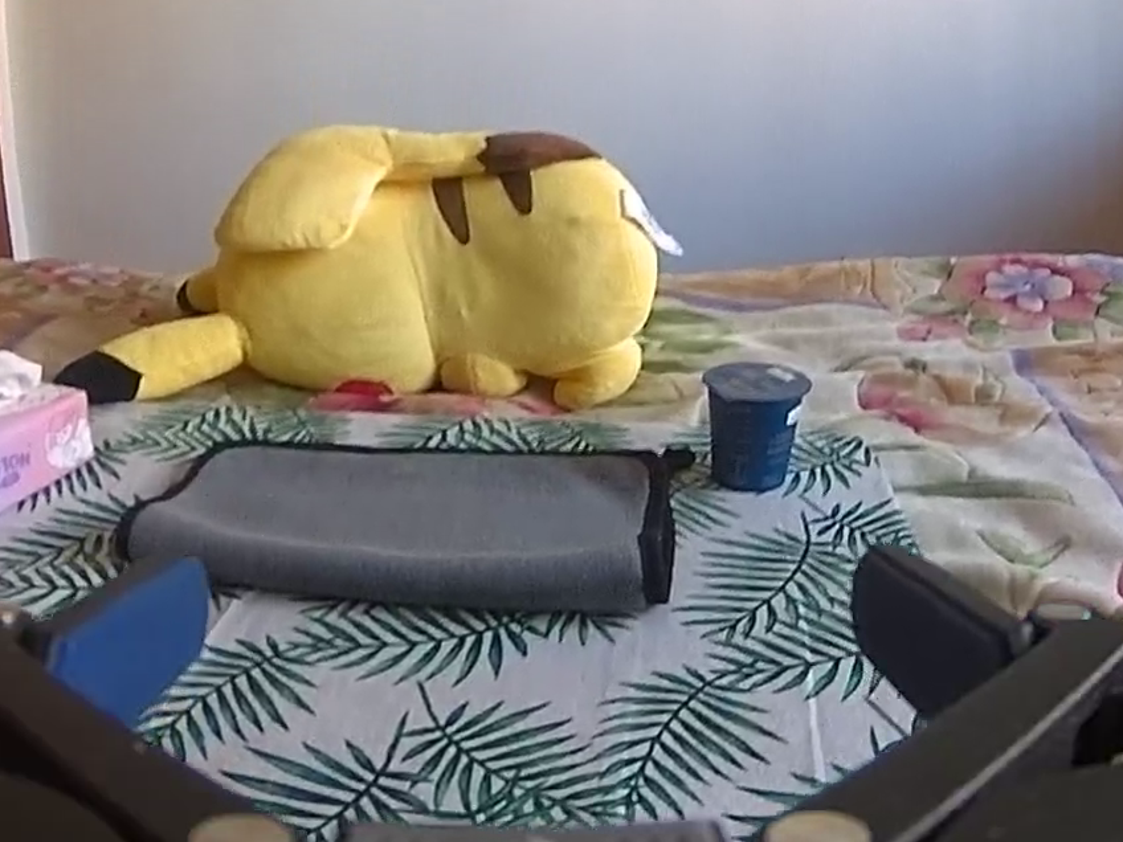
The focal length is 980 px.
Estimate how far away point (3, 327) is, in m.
0.901
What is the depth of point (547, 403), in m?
0.819
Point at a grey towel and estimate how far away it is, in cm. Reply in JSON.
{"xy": [511, 532], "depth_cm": 52.3}
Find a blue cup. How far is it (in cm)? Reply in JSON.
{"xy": [754, 401], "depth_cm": 57.5}
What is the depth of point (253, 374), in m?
0.817
